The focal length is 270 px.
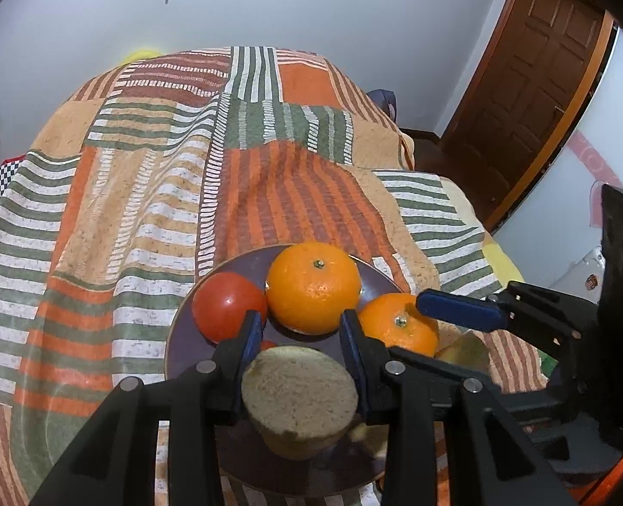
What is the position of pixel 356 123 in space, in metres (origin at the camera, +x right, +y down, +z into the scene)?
(0.075, -0.213, 0.394)

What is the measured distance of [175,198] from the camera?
0.216m

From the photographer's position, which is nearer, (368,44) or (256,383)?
(256,383)

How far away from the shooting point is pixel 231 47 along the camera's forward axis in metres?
0.418

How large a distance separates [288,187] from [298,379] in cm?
23.6

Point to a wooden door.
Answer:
[526, 85]

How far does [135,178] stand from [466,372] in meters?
0.323

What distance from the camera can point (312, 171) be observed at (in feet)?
1.030

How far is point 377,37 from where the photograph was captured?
3.397 feet

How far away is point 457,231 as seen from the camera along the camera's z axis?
1.019ft

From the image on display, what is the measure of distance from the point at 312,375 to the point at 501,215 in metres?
1.336

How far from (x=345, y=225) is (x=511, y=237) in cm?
119.9

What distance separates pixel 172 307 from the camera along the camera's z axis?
171mm

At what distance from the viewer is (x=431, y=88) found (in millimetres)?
1476

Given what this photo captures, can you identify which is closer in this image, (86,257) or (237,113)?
(86,257)

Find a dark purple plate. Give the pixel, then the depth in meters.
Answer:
[183,338], 0.154 meters

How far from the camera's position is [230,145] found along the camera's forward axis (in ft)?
0.959

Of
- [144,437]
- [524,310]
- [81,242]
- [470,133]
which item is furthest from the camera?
[470,133]

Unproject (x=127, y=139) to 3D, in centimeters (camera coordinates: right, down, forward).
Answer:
(-23.3, -14.4, 25.4)
